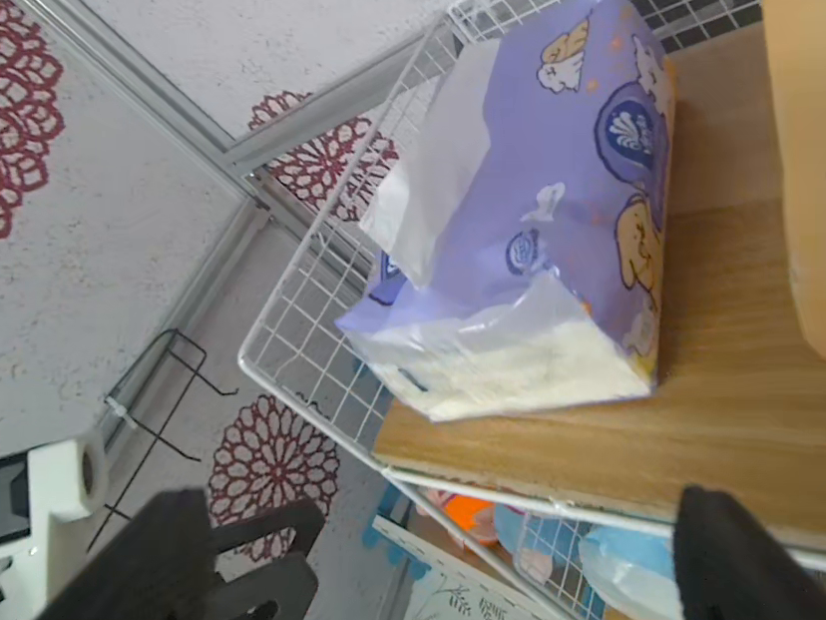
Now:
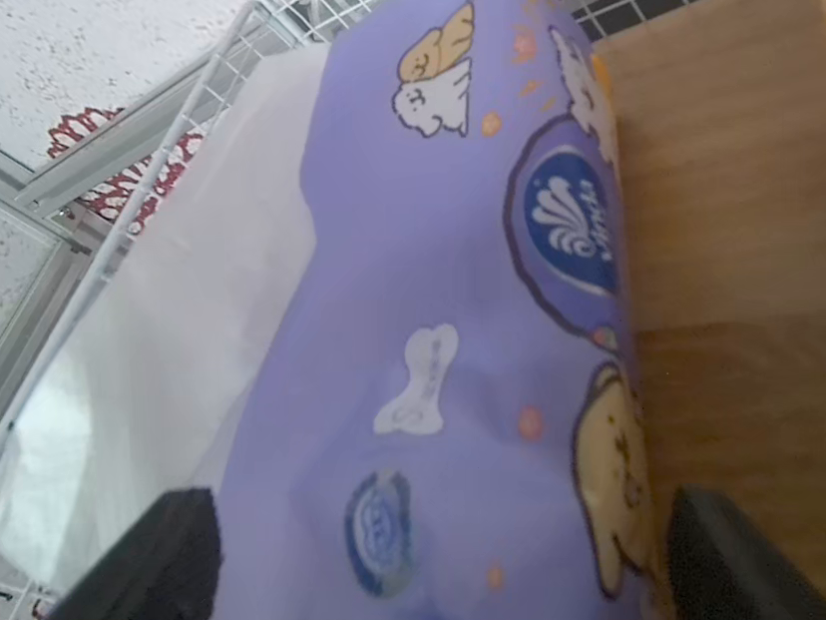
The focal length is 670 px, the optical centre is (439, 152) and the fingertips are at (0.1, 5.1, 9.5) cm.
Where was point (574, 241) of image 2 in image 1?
[629, 142]
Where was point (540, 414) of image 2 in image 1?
[601, 214]
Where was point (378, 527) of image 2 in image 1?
[521, 250]
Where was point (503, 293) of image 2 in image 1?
[589, 164]
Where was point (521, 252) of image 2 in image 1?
[601, 146]
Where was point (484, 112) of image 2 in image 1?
[589, 79]
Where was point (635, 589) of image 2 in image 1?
[641, 294]
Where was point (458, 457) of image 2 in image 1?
[561, 228]
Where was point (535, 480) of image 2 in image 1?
[595, 236]
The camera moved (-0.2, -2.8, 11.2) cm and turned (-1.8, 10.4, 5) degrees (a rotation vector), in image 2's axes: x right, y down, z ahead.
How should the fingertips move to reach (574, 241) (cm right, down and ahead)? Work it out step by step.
Match in image 1: (629, 142)
Lens distortion: small
With the camera's turn undone = (629, 142) rotated by (1.8, -10.4, -5) degrees = (501, 111)
Disparity in y = 111 - 241 = -130 px
Pixels from centre = 111 - 152 = -41 px
Depth = (focal length * move down - pixels from centre * move ahead) / disparity = (670 * (-2.8) - (-41) * 11.2) / (-130) = (-1876 - (-459.2)) / (-130) = -1416.8 / (-130) = 10.9 cm
Right of the camera = (x - centre x) * depth / focal length = (574 - 439) * 10.9 / 670 = 2.2 cm
Down from the camera = (y - centre y) * depth / focal length = (241 - 152) * 10.9 / 670 = 1.4 cm
Offset = (right, down, depth) - fingertips = (2.2, 1.4, 10.9) - (0.1, 5.1, 9.5) = (2.1, -3.7, 1.4) cm
Between the fingers? no
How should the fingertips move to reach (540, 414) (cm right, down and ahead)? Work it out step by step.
Match in image 1: (601, 214)
Lens distortion: small
With the camera's turn undone = (601, 214) rotated by (1.8, -10.4, -5) degrees = (480, 183)
Disparity in y = 183 - 414 = -231 px
Pixels from centre = 183 - 152 = 31 px
Depth = (focal length * move down - pixels from centre * move ahead) / disparity = (670 * (-2.8) - 31 * 11.2) / (-231) = (-1876 - 347.2) / (-231) = -2223.2 / (-231) = 9.6 cm
Right of the camera: about 1.5 cm
Down from the camera: about 3.5 cm
Offset = (right, down, depth) - fingertips = (1.5, 3.5, 9.6) - (0.1, 5.1, 9.5) = (1.4, -1.6, 0.1) cm
Between the fingers? maybe
